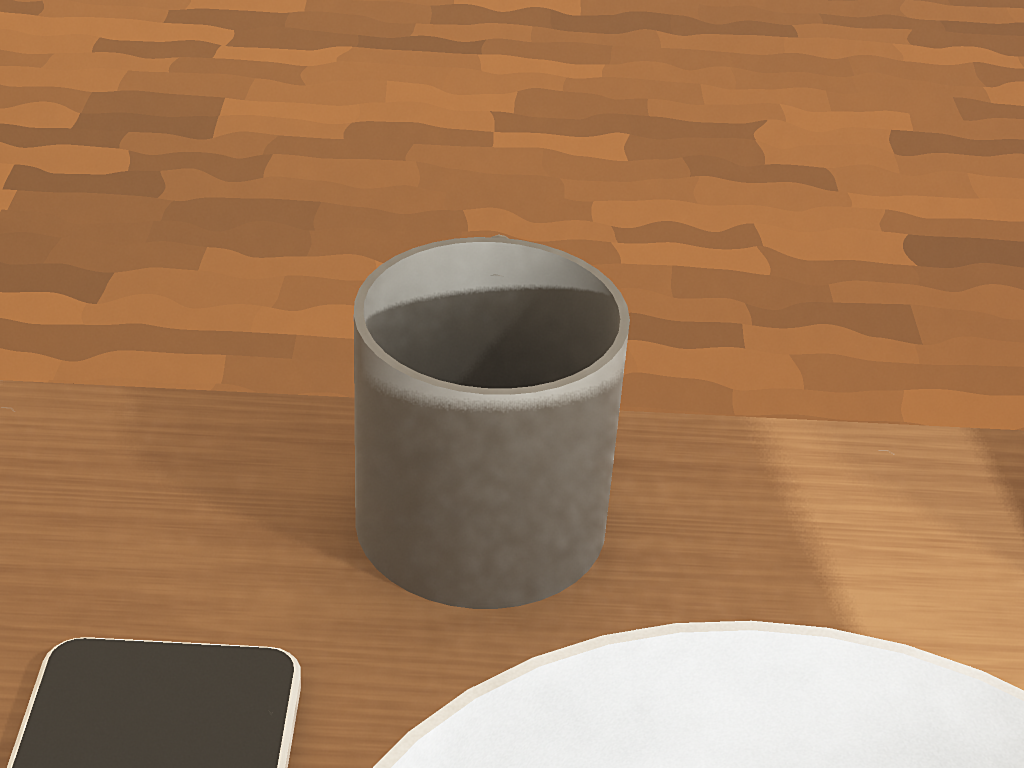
Input: depth check: the surface at (572, 197) beyond the mug at (486, 455)?
Output: Yep.
Input: Figure out the depth difference between the surface at (739, 490) and the closer surface at (758, 645)
Output: 21 centimetres.
Input: Give me the range from the camera to the surface at (498, 277).
Output: 56 centimetres.
Input: Now determine: the surface at (275, 31) or the surface at (487, 405), which is farther from the camera?
Output: The surface at (275, 31).
Input: Find the depth of the surface at (529, 231).
Output: 195 centimetres.
Input: how far between the surface at (739, 490) and the mug at (486, 455)
Output: 13 centimetres.
Input: If you measured straight from the surface at (758, 645) to the surface at (275, 31) with a ruler, what would you get?
Output: 208 centimetres.
